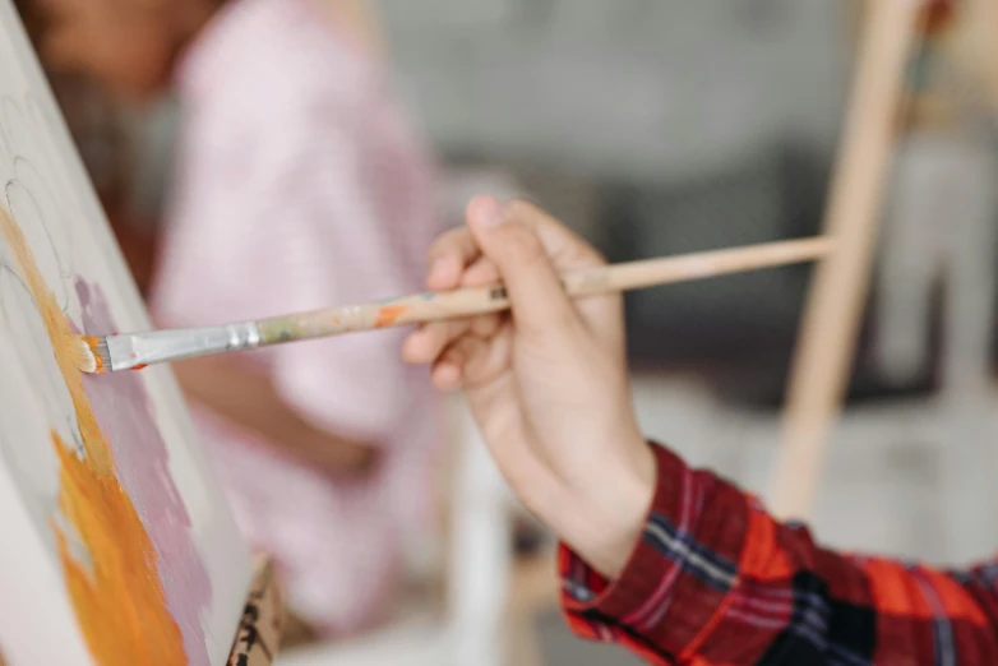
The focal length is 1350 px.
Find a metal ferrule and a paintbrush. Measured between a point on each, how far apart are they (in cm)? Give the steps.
Metal ferrule: pixel (179, 345), depth ≈ 38.6 cm
Paintbrush: pixel (423, 309), depth ≈ 43.0 cm
Gap across the image ≈ 6.8 cm
Depth gap = 43.0 − 38.6 = 4.4 cm
Straight-line distance = √(gap across the image² + depth gap²) = √(6.8² + 4.4²) = 8.1 cm
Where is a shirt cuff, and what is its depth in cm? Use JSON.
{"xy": [665, 567], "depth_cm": 46.9}
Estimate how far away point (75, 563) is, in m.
0.33
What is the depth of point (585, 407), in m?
0.48
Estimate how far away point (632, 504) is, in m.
0.48
